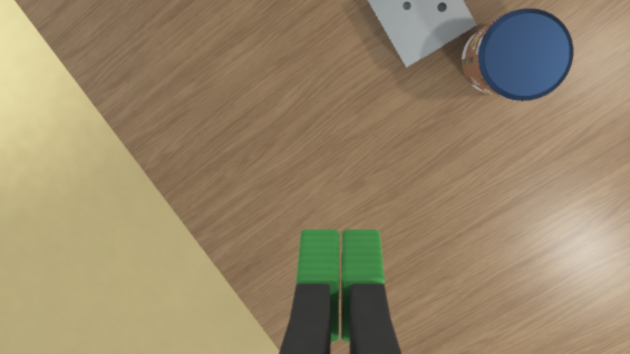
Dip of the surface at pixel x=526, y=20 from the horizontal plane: 0 deg
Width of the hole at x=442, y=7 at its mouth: 0.8 cm
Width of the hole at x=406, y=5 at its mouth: 0.7 cm
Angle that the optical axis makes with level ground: 73 deg
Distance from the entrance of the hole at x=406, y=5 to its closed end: 0.9 cm
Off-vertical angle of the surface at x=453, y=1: 89 deg
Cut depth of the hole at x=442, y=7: 1.3 cm
